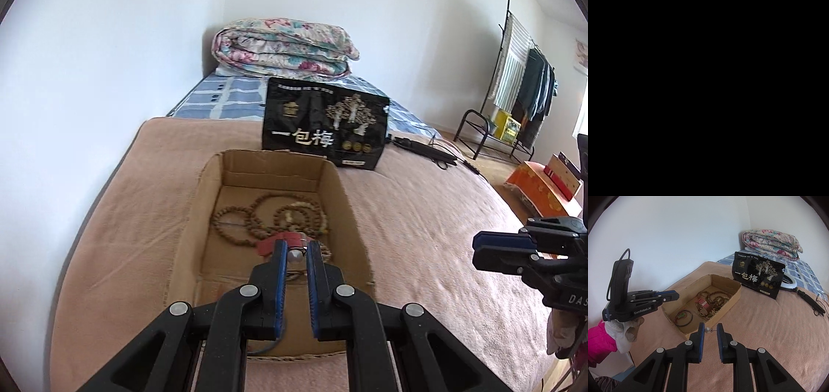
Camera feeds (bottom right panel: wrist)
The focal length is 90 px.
* **Euclidean the green charm near (683, 316)–the red watch near (704, 305):** 0.097 m
* **spatial distance point (718, 302) to point (651, 288):** 0.368 m
* **sensor-to-red watch near (704, 305) distance:** 0.279 m
